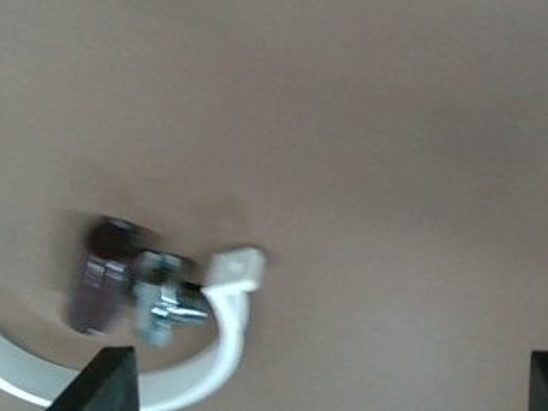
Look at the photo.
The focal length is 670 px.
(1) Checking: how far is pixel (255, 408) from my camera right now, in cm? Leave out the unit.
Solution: 46.8
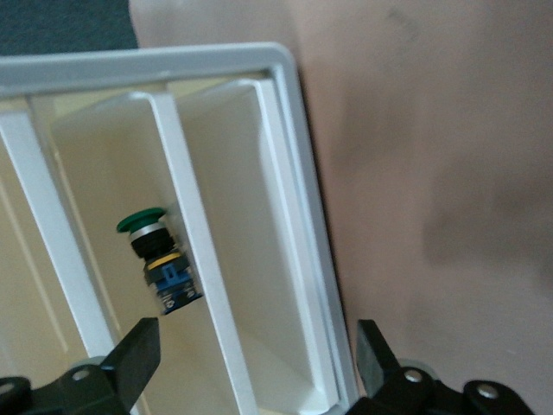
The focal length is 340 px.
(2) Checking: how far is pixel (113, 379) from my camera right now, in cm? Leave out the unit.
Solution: 11.3
